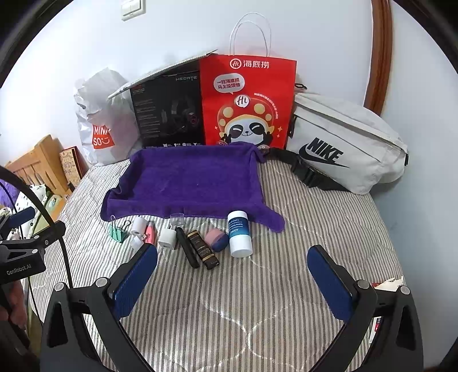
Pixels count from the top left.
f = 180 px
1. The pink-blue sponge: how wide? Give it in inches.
About 1.6 inches.
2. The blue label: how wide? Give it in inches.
About 1.3 inches.
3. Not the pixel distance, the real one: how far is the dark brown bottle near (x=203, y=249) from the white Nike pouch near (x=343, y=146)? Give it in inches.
~14.8 inches
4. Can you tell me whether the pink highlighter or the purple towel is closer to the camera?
Closer: the pink highlighter
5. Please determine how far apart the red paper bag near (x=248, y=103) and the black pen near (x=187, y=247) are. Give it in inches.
13.9 inches
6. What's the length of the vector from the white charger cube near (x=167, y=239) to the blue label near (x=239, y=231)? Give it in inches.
Roughly 4.9 inches.
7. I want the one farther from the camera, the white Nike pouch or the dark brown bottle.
My answer is the white Nike pouch.
